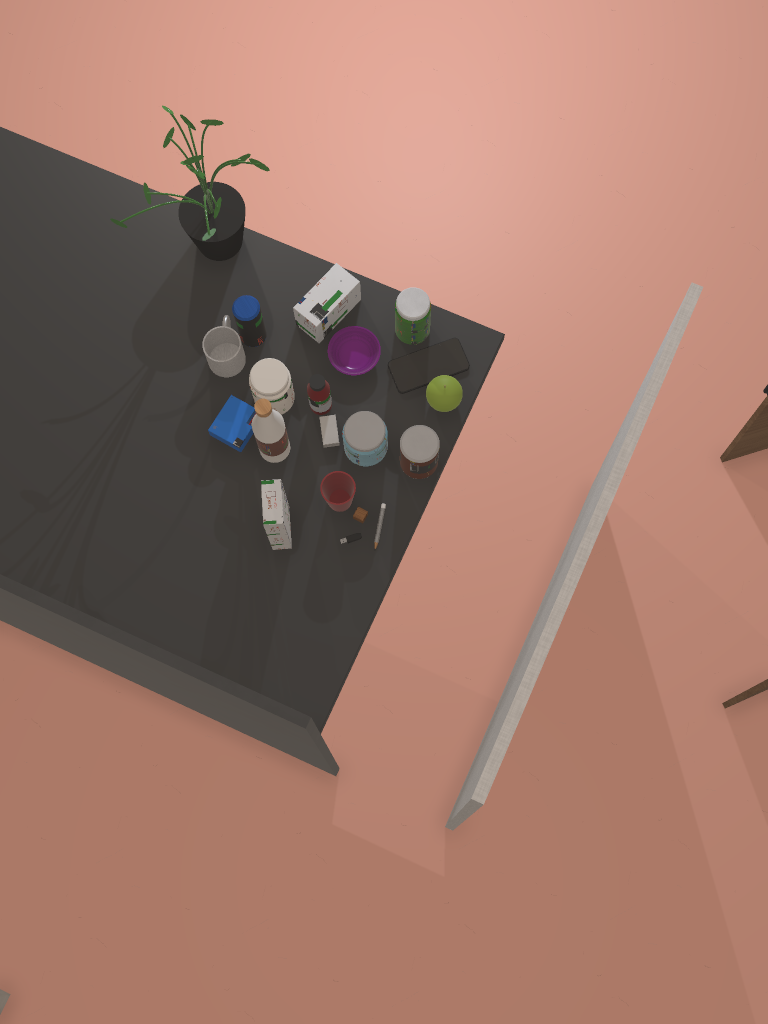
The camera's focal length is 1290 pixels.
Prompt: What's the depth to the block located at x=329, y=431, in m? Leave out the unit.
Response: 2.50

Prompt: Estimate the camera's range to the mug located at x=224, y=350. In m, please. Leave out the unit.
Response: 2.56

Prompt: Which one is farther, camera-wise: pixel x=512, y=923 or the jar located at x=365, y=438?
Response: pixel x=512, y=923

